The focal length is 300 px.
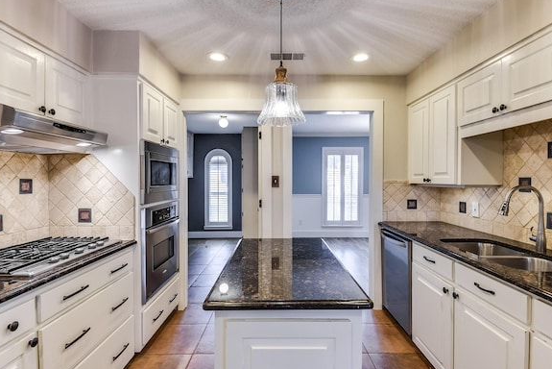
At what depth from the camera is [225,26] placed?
2161 mm

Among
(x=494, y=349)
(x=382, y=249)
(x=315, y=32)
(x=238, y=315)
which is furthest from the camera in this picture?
(x=382, y=249)

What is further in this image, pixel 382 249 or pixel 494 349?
pixel 382 249

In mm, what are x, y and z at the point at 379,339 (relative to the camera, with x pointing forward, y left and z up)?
(2555, -895, -1336)

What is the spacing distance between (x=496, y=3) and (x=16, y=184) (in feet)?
10.8

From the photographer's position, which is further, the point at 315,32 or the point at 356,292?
the point at 315,32

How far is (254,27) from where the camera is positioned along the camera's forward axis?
2162 mm

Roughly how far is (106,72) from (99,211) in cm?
104

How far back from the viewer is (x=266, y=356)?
119 cm

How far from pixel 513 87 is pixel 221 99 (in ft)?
7.90

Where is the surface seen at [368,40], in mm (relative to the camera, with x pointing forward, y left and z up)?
(2361, -734, 1140)

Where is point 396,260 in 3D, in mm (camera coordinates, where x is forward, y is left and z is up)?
(2663, -1089, -686)

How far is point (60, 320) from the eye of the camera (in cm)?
154

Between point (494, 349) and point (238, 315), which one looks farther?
point (494, 349)

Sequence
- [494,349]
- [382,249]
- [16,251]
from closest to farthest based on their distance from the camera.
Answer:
[494,349]
[16,251]
[382,249]

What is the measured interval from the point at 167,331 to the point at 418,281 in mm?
2202

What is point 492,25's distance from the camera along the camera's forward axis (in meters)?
1.89

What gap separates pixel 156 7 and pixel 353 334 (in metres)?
2.18

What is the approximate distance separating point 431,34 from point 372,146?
3.94ft

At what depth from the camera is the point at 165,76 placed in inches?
107

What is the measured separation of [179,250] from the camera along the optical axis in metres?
3.10

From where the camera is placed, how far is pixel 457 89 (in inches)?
90.2

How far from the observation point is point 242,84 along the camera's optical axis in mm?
3098
